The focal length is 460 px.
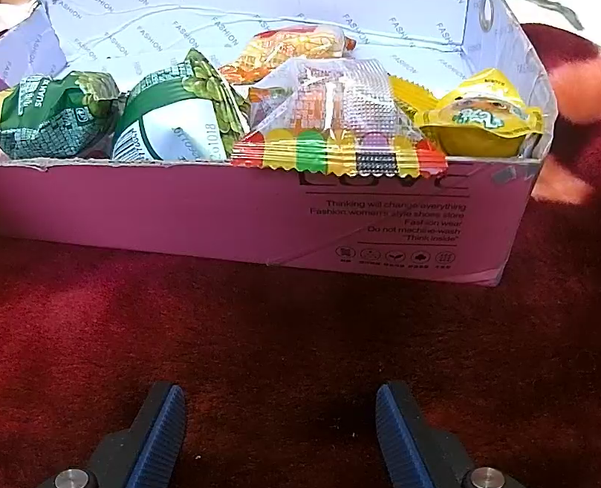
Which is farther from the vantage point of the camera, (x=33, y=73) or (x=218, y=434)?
(x=33, y=73)

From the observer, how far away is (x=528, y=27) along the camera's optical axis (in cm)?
21.7

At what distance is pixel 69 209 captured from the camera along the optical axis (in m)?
0.143

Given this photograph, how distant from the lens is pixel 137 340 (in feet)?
0.416

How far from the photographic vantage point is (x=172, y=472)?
0.099 m

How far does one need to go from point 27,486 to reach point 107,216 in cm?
8.8

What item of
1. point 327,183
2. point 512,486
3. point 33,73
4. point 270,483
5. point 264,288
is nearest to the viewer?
point 512,486

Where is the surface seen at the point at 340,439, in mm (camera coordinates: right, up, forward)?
(10, -46, 102)

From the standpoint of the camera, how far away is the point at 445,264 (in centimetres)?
13.3

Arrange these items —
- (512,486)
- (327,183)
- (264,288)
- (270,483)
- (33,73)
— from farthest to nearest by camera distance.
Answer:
1. (33,73)
2. (264,288)
3. (327,183)
4. (270,483)
5. (512,486)

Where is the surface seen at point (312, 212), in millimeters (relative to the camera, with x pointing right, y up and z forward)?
(3, 9, 125)

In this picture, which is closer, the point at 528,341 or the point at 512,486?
the point at 512,486

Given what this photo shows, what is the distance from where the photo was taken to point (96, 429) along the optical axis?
0.108 meters

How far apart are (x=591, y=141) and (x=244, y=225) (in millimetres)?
158

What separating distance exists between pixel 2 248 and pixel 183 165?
0.104 metres

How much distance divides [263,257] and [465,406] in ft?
0.247

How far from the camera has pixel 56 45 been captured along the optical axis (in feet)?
0.894

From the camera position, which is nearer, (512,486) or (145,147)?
(512,486)

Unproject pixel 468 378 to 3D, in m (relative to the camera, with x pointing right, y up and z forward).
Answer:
(0.043, -0.034, 0.109)

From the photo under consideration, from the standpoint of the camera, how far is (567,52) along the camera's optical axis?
192 mm

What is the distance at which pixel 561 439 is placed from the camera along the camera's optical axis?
0.298 feet

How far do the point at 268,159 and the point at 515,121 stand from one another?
6.7cm

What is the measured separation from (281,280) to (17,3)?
63.6cm
